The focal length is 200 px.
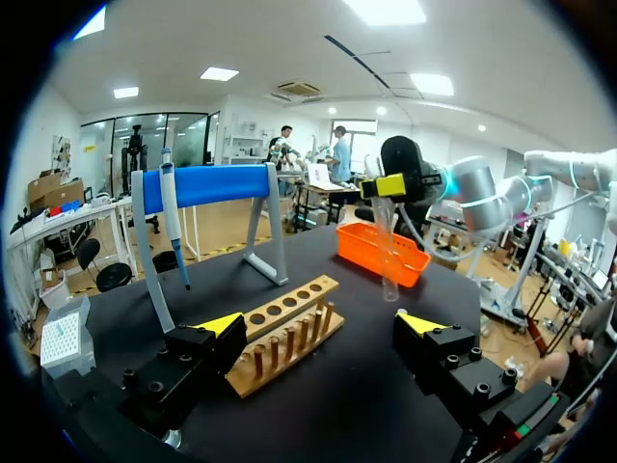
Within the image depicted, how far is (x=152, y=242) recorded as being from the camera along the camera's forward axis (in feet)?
6.590

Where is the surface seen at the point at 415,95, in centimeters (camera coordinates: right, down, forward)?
(177.5, -267.1, 273.2)

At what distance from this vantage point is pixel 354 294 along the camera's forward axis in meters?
0.480

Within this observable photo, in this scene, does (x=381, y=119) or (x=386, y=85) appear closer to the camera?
(x=386, y=85)

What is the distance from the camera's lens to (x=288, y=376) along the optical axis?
259mm

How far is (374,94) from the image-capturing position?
3.178 metres

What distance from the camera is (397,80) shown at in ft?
7.626

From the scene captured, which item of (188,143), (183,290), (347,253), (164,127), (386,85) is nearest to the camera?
(183,290)

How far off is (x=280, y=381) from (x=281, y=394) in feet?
0.073

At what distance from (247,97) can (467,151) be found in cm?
540.6

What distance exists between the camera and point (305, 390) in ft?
0.788

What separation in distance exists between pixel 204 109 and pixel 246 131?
173.1cm

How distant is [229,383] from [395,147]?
17.68 inches

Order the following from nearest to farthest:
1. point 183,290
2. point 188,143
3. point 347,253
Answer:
point 183,290, point 347,253, point 188,143

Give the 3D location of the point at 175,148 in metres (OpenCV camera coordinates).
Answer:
(-3.837, -2.517, 4.078)

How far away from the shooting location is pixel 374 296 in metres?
0.479

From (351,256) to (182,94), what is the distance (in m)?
5.273

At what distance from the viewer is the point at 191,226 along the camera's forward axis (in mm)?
2650

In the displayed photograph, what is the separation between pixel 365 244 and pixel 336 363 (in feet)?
1.168

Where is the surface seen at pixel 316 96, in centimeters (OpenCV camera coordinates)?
(-5.3, -336.9, 390.2)

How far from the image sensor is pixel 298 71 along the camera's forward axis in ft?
8.351

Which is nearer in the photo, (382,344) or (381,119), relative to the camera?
(382,344)

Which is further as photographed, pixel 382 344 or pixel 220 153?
pixel 220 153
